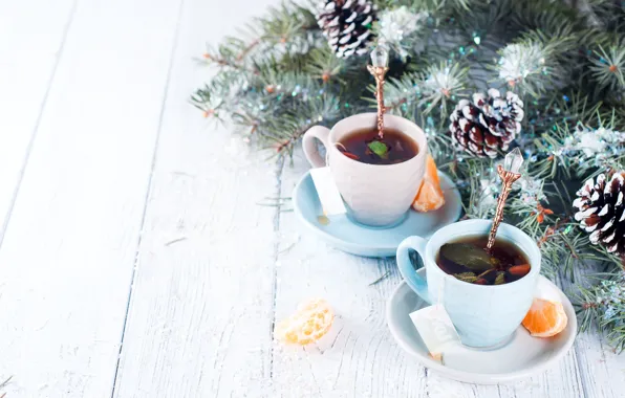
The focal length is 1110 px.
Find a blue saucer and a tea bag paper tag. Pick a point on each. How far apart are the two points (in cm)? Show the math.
Blue saucer: pixel (372, 235), depth ≈ 98.6 cm
Tea bag paper tag: pixel (435, 329), depth ≈ 85.4 cm
Offset across the image ≈ 8.0 cm
Depth offset = 98.6 − 85.4 = 13.2 cm
Straight-line distance = √(offset across the image² + depth offset²) = √(8.0² + 13.2²) = 15.4 cm
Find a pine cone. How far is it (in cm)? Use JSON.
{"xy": [487, 123], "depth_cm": 99.2}
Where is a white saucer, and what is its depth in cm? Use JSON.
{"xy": [482, 360], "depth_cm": 86.1}
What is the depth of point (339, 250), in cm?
99.4
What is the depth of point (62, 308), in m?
0.940
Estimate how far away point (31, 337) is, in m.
0.915
